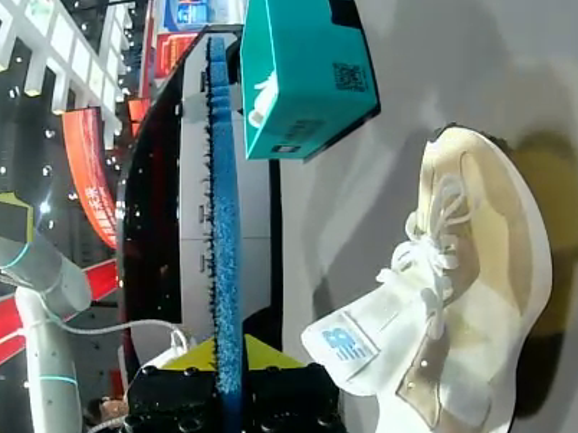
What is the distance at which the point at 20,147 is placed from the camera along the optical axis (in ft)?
13.745

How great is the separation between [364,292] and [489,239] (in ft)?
0.983

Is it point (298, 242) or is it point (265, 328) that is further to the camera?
point (265, 328)

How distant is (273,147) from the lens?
1.951ft

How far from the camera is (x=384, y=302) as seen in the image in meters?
0.177

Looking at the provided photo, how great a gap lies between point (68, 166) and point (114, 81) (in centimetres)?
255.1

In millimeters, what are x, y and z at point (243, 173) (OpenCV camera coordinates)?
(-392, -381, 2642)

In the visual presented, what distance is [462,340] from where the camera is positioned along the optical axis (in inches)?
6.06

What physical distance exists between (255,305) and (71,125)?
588.0 centimetres

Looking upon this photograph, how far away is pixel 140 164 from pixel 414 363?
2.723 metres

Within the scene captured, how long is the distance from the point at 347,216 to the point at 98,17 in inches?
353.56

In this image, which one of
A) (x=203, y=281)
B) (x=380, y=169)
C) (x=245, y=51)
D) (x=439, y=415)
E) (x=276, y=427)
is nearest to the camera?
(x=276, y=427)

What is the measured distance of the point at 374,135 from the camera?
1.321 ft

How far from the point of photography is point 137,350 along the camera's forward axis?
7.841ft

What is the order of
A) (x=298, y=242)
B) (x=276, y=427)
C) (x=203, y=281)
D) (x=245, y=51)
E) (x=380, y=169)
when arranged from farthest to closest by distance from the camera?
(x=203, y=281)
(x=298, y=242)
(x=245, y=51)
(x=380, y=169)
(x=276, y=427)

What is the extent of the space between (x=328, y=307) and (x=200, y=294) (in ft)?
7.012

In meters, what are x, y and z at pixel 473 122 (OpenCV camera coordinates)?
(0.166, -0.081, 0.225)

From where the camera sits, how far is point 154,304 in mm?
2526

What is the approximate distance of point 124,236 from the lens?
94.78 inches

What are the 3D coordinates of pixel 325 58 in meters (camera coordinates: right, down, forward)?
(0.056, -0.206, 0.363)

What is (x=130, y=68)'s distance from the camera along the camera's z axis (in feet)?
21.145

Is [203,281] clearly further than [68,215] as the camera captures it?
No

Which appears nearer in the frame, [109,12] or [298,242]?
[298,242]
